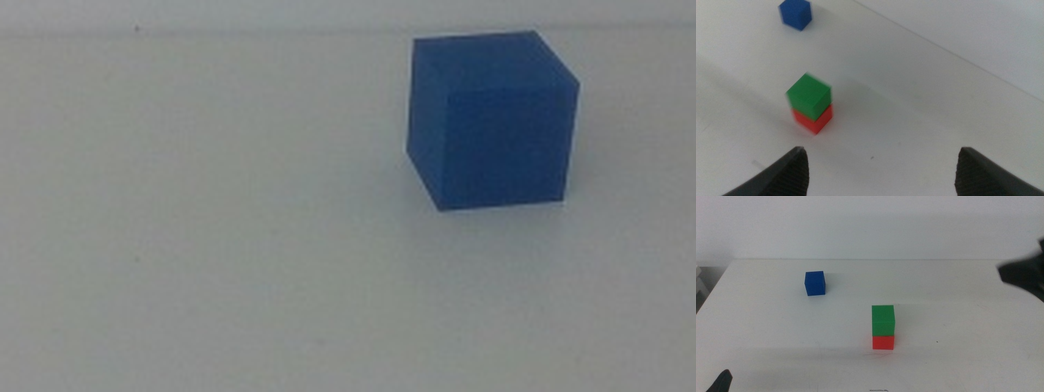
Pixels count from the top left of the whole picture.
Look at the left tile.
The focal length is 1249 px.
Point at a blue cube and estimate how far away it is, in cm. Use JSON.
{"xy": [490, 114], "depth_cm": 46.0}
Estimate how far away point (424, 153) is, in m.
0.494
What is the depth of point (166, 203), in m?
0.488
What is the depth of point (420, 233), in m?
0.468
